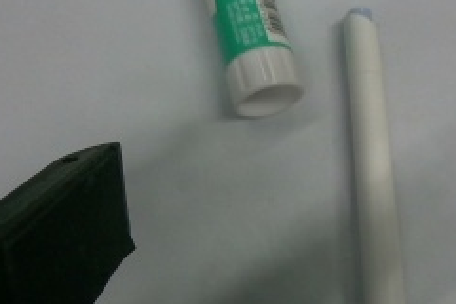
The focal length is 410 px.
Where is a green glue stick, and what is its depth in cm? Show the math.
Position in the image: (242, 6)
Opposite edges: (213, 20), (276, 4)
Apparent size = √((276 - 213)² + (20 - 4)²) = 65 px
Actual size ≈ 2.3 cm
Distance = focal length · actual size / apparent size = 410 · 2.3 / 65 = 14.5 cm
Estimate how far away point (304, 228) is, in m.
0.143
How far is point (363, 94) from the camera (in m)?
0.147
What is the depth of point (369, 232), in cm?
13.5
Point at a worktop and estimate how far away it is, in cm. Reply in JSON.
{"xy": [27, 38], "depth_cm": 16.4}
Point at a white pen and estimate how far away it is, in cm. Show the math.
Position in the image: (377, 202)
Opposite edges: (356, 191), (392, 189)
Apparent size = √((392 - 356)² + (191 - 189)²) = 36 px
Actual size ≈ 1.2 cm
Distance = focal length · actual size / apparent size = 410 · 1.2 / 36 = 13.7 cm
